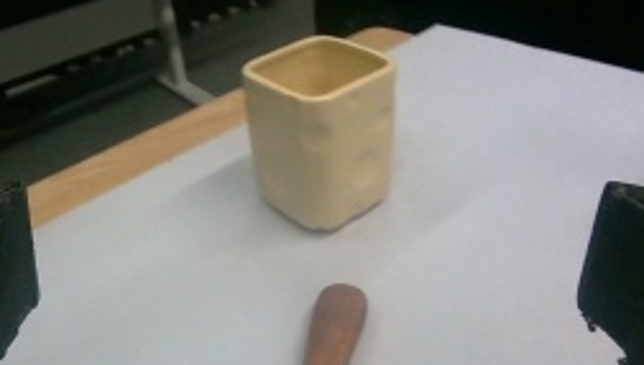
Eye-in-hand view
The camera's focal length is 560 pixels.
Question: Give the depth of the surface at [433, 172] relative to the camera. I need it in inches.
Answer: 18.0in.

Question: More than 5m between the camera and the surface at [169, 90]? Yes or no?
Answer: No.

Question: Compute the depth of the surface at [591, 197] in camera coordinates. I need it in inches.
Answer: 16.7in.

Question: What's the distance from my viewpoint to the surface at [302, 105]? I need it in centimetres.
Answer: 33.6cm.

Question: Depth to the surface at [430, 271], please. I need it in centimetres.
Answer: 37.0cm.

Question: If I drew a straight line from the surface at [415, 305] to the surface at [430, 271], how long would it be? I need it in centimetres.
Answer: 3.1cm.

